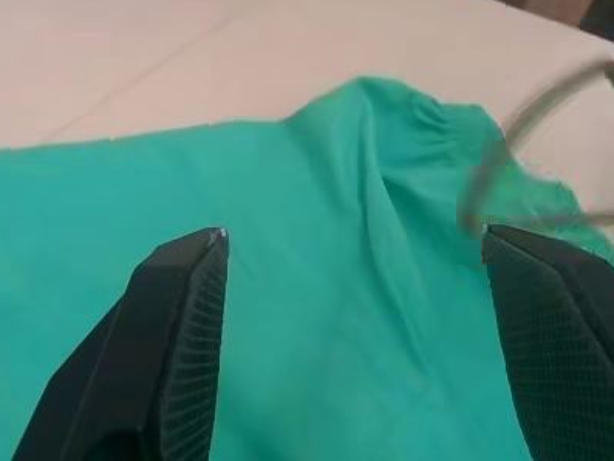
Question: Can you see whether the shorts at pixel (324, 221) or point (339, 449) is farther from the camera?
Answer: The shorts at pixel (324, 221)

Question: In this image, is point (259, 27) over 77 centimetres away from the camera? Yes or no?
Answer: No

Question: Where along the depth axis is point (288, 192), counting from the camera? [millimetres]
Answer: Around 291 millimetres

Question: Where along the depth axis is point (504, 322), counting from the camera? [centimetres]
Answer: Around 9.5 centimetres

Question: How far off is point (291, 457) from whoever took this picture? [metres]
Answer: Around 0.201 metres

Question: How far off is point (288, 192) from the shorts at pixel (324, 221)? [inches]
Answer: Around 1.0 inches

